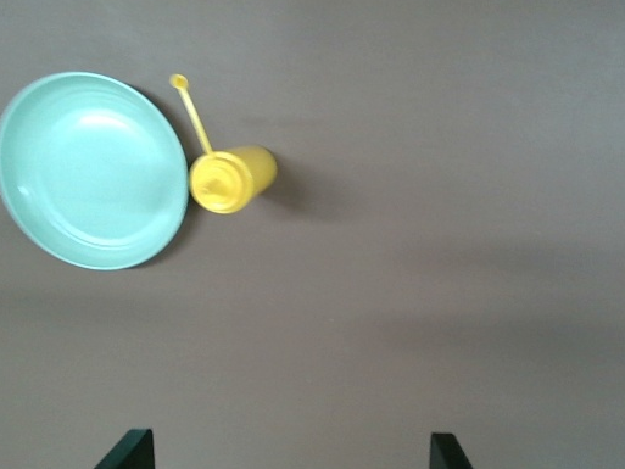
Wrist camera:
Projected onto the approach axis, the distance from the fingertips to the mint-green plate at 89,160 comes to 352mm.
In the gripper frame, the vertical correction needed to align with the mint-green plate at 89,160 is 138mm up.
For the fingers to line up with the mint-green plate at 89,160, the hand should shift 237mm left.
